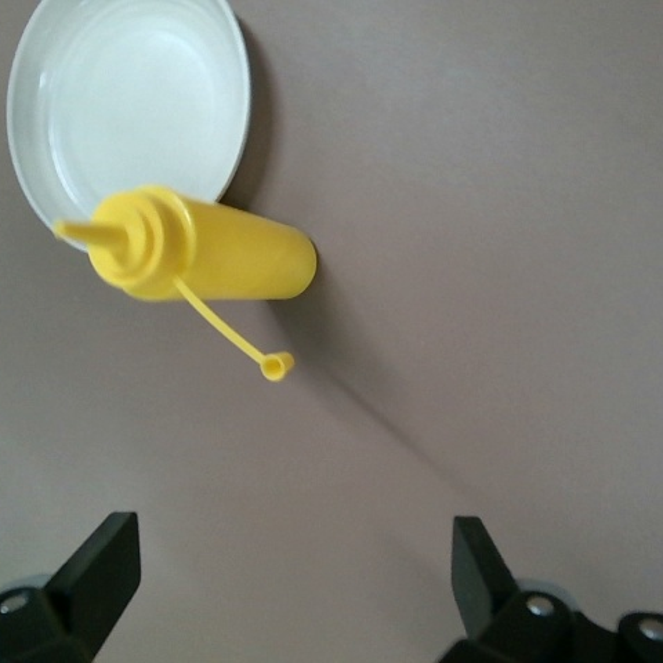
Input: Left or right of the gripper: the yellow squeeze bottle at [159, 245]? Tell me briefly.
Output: The yellow squeeze bottle at [159, 245]? left.
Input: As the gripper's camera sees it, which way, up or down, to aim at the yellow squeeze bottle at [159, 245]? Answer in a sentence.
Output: Shift up, then it points at the yellow squeeze bottle at [159, 245].
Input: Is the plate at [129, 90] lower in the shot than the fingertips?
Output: No.
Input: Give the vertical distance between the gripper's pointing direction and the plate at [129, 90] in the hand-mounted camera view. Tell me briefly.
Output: 20.4 cm up in the wrist view.
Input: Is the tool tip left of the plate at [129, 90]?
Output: no
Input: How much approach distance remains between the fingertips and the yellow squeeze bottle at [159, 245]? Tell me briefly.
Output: Approx. 5.1 cm.
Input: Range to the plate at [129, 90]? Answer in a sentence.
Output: I'd say 37.1 cm.
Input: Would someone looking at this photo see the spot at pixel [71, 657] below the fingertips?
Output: Yes.
